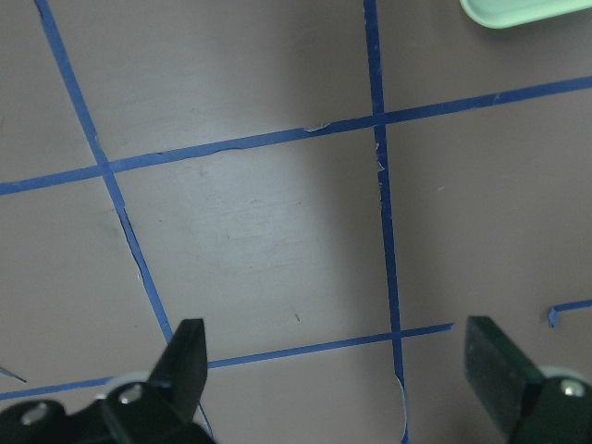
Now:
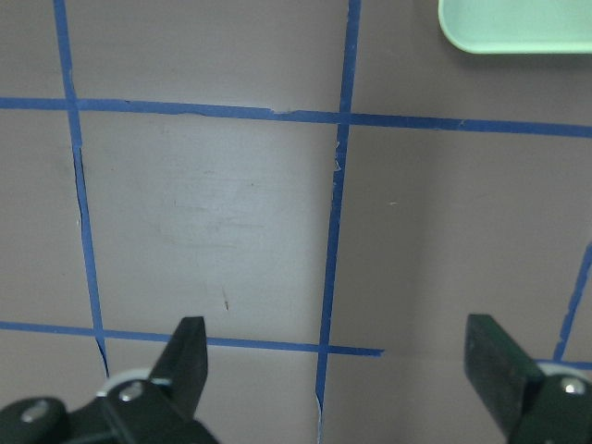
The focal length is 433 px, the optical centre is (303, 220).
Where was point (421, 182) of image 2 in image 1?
[465, 163]
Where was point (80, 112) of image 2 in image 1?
[116, 174]
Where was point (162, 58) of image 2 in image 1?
[185, 103]
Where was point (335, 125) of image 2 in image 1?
[371, 128]
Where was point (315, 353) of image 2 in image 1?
[389, 341]
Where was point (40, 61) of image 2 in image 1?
[63, 134]
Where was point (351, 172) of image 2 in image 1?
[394, 169]
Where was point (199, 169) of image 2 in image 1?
[245, 201]
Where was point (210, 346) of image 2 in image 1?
[289, 357]
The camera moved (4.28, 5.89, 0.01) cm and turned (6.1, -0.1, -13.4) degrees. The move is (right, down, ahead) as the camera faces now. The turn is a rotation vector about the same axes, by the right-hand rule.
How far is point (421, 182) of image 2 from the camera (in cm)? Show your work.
Same point in image 1: (465, 163)
Lens distortion: small
Without the rotation = (465, 163) rotated by (-6.1, 0.1, 13.4) degrees = (469, 248)
Shift in y = 248 − 182 = 66 px
Pixels from centre = 248 − 220 = 28 px
Depth = (focal length × move down − pixels from centre × move ahead) / shift = (433 × 5.89 − 28 × 0.01) / 66 = (2550.37 − 0.28) / 66 = 2550.09 / 66 = 38.6 cm
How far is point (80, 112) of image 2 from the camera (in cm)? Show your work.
Same point in image 1: (116, 174)
Lens distortion: small
Without the rotation = (116, 174) rotated by (-6.1, 0.1, 13.4) degrees = (129, 178)
Shift in y = 178 − 112 = 66 px
Pixels from centre = 178 − 220 = -42 px
Depth = (focal length × move down − pixels from centre × move ahead) / shift = (433 × 5.89 − (-42) × 0.01) / 66 = (2550.37 − (-0.42)) / 66 = 2550.79 / 66 = 38.6 cm
